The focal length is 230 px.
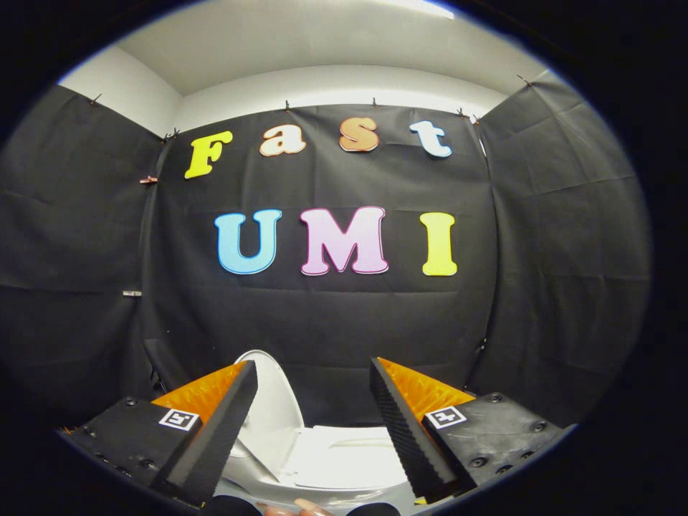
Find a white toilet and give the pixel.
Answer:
(339,459)

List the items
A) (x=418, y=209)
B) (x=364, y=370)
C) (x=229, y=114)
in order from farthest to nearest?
(x=229, y=114)
(x=418, y=209)
(x=364, y=370)

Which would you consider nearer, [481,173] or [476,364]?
[476,364]

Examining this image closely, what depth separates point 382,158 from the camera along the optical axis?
101.4 cm

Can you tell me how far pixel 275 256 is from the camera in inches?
36.88

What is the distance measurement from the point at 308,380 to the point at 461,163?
136.7cm

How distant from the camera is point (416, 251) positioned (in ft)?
3.085

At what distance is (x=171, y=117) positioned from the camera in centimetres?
117.0

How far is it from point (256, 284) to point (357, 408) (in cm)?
75.8

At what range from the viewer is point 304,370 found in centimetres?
83.5

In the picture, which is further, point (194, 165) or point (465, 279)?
point (194, 165)

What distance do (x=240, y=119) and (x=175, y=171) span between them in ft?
1.756

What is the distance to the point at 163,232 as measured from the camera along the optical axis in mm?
968

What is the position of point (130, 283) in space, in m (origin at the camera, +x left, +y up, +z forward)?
(1.051, -0.132, 0.798)

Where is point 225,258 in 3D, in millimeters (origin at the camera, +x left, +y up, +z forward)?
(517, 2, 937)

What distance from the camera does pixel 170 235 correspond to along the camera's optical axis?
0.963 m

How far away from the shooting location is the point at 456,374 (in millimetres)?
853

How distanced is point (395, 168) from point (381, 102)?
588mm
